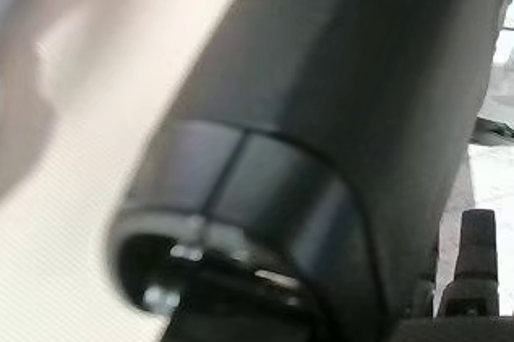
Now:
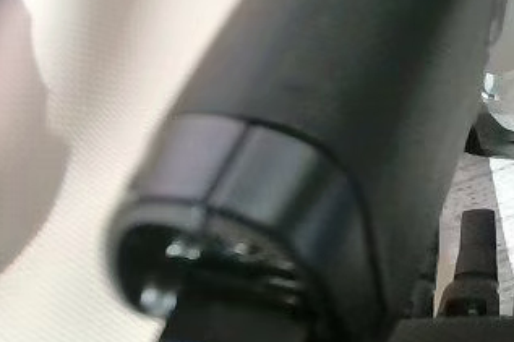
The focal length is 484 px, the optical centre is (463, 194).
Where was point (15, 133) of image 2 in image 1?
[13, 94]
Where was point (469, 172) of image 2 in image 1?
hidden
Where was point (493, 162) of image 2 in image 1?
[471, 149]
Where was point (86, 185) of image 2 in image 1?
[77, 145]
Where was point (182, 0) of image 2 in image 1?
out of view
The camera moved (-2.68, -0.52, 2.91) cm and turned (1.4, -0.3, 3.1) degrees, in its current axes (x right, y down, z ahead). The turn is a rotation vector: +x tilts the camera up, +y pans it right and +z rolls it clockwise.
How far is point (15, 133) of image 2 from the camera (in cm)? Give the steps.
Match in image 1: (13, 94)
Lens distortion: small
With the camera's turn undone = (13, 94) rotated by (-1.4, 0.3, -3.1) degrees = (15, 131)
Shift in y = 131 - 133 = -2 px, too small to triangulate
Depth by eye ≈ 26.6 cm
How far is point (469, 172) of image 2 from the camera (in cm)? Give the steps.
Match in image 1: hidden, so can't triangulate
Depth by eye ≈ 61.3 cm
